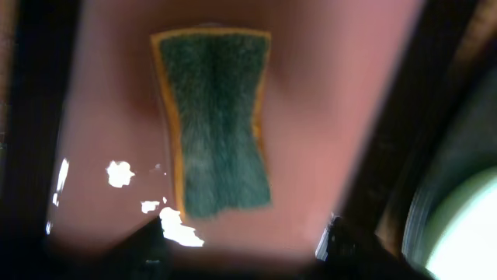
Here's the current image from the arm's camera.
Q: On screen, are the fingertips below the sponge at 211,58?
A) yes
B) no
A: A
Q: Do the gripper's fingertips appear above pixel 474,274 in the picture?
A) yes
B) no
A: A
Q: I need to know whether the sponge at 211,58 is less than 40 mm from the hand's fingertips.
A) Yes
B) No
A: B
